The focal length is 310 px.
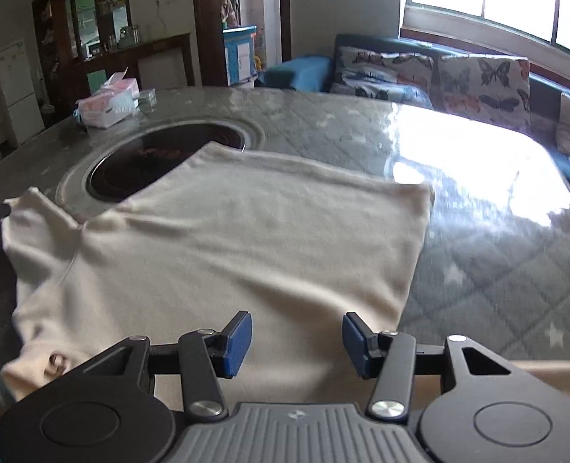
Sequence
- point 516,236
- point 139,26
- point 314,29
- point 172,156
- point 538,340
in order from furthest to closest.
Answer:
point 139,26 > point 314,29 > point 172,156 > point 516,236 > point 538,340

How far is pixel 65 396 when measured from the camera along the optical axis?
5.2 cm

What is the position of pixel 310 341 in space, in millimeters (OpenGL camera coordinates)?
(15, -64, -174)

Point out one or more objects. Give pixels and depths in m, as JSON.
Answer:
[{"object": "cream shirt", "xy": [222, 247], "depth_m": 0.245}, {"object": "table", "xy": [504, 247], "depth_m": 0.234}]

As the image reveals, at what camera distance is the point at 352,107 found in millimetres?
526

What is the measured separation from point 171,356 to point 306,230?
184mm

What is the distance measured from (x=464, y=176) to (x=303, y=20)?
6.760 feet

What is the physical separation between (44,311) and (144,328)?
0.337 feet

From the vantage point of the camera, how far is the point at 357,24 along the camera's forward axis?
1699 millimetres

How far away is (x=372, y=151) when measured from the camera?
1.243ft

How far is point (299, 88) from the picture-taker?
4.557 feet

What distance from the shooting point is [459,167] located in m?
0.35

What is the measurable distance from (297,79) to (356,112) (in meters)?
1.01

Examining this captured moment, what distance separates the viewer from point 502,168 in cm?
35.2

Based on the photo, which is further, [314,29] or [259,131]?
[314,29]

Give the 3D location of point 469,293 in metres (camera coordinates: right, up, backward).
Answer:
(0.138, -0.045, -0.200)

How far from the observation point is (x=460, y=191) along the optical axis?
0.30 m
